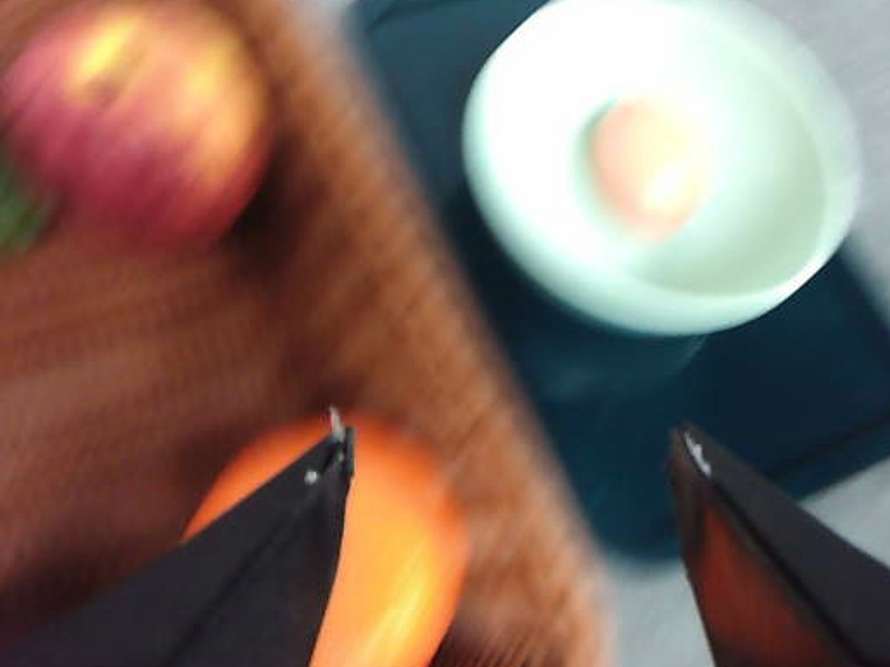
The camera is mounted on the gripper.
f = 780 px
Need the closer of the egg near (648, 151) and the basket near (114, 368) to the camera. When the egg near (648, 151) and the basket near (114, 368) are compared by distance to the camera, the closer is the basket.
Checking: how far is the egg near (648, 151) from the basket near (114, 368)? In the real scene, the egg near (648, 151) and the basket near (114, 368) are separated by 22.2 cm, point to point.
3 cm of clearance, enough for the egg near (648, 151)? No.
